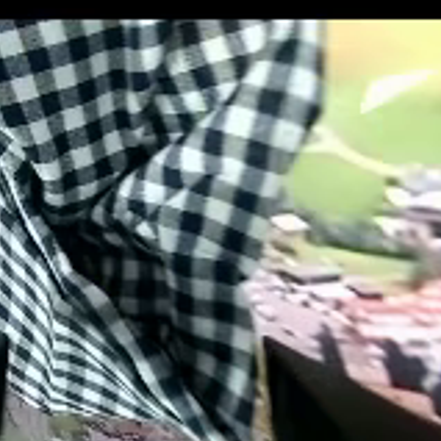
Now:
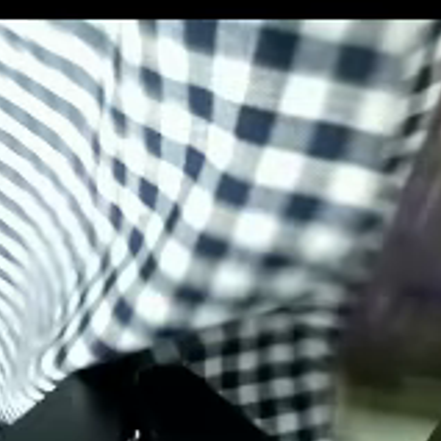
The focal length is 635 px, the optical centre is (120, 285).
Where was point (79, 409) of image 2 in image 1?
on the gripper
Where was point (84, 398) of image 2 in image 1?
on the gripper
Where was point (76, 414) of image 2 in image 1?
on the gripper
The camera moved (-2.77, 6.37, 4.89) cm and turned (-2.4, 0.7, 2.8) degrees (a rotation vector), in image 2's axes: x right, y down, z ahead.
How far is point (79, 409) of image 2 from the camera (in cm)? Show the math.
Match in image 1: it moves with the camera, so can't triangulate
Depth by eye ≈ 11.3 cm
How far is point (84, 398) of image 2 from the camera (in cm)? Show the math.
Match in image 1: it moves with the camera, so can't triangulate
Depth by eye ≈ 11.7 cm
